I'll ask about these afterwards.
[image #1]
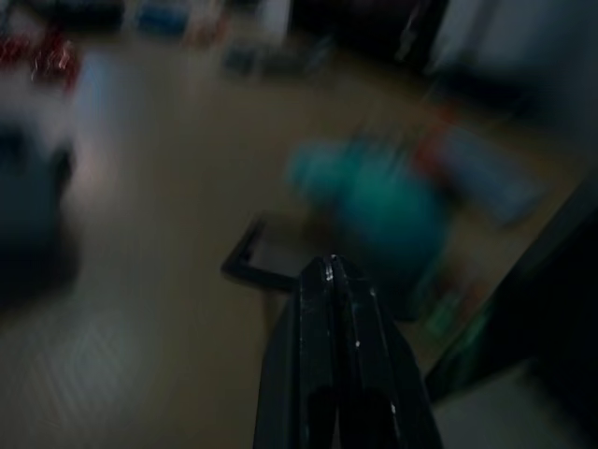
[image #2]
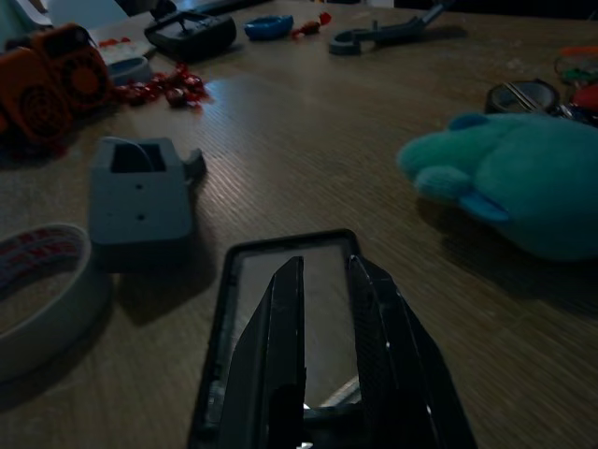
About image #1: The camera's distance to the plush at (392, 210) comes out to 7.6 in.
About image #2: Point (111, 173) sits 7.5 in from the camera.
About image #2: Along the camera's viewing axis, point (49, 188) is 11.5 in out.
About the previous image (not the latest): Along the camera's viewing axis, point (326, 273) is 3.9 in out.
